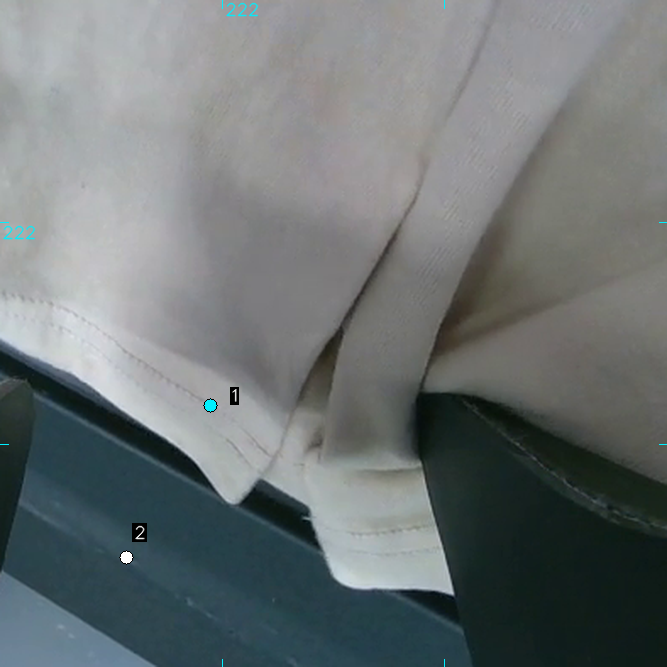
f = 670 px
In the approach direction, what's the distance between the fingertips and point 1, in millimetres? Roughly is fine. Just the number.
6

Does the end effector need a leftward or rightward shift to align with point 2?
left

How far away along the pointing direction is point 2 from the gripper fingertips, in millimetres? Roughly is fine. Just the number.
6

